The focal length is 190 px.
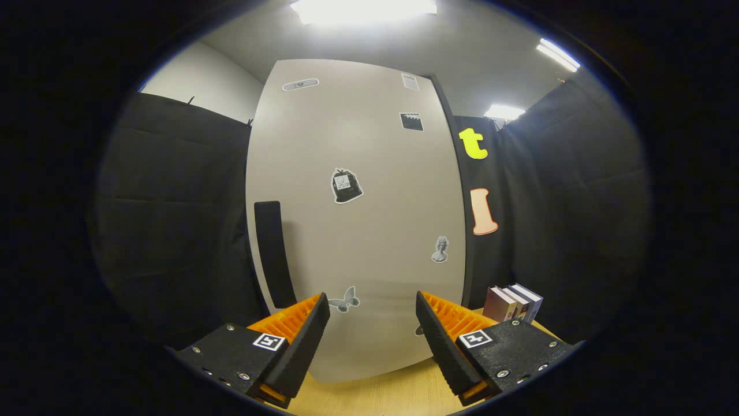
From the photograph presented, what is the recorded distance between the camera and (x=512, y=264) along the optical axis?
870 millimetres

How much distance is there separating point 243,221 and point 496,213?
1553 mm

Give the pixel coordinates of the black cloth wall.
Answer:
(571, 202)

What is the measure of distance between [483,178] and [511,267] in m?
0.674

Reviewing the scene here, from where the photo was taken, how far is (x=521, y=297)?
0.368 m

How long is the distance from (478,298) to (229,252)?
151.6 cm

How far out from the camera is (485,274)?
0.967m

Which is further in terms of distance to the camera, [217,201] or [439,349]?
[217,201]

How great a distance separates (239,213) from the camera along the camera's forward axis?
3.062 ft

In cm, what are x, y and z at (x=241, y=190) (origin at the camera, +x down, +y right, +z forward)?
(-17.8, -83.6, 97.3)

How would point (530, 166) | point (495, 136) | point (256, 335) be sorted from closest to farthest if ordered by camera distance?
point (256, 335) < point (530, 166) < point (495, 136)

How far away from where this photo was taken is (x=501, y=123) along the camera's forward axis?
42.05 inches

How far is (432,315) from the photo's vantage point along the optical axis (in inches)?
4.09

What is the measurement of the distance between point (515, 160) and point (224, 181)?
181.1 cm

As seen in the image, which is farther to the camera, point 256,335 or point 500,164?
point 500,164

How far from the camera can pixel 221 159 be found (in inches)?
32.61

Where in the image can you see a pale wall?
(199, 81)

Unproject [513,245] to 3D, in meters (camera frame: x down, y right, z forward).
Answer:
(0.208, 0.837, 0.894)

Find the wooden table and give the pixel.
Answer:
(374,396)

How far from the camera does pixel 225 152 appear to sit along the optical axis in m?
0.857
